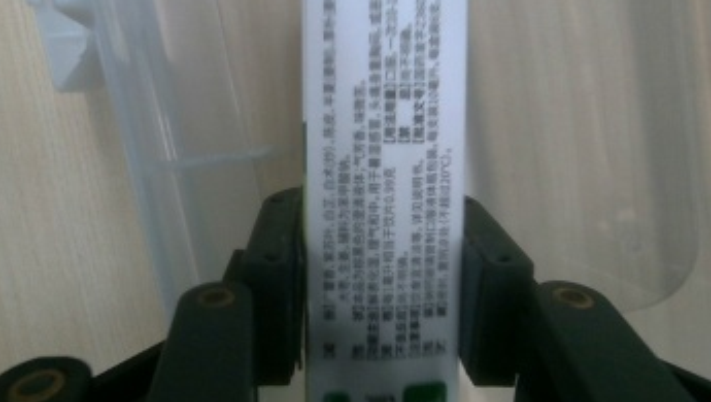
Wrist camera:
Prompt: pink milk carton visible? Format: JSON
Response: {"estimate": false}

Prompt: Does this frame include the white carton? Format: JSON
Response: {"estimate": true}

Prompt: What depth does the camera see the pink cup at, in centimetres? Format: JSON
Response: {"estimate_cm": null}

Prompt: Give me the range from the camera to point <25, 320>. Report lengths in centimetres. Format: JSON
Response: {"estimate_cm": 17.6}

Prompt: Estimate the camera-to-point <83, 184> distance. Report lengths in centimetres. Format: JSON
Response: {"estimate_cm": 17.1}

